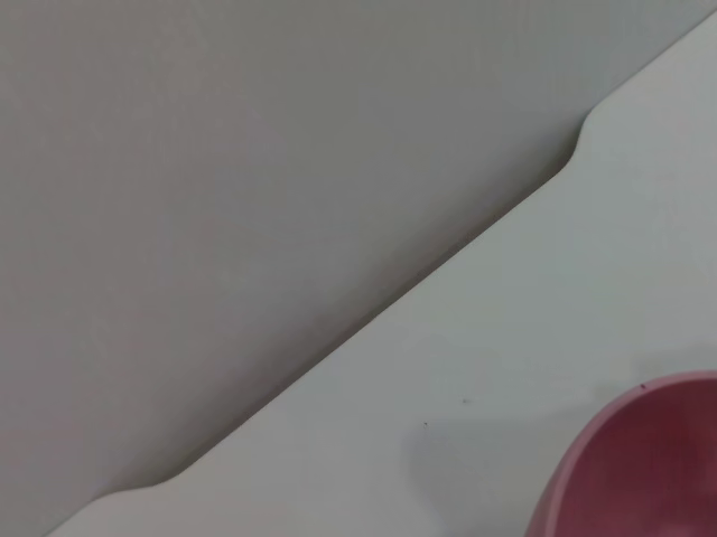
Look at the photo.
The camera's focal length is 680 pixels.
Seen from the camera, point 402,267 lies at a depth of 18 inches.
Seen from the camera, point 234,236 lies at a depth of 14 inches.
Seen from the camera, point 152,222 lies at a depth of 13 inches.
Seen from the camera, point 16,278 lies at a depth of 12 inches.
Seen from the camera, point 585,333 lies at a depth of 15 inches.
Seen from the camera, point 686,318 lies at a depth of 15 inches.
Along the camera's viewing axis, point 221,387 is 17 inches out.
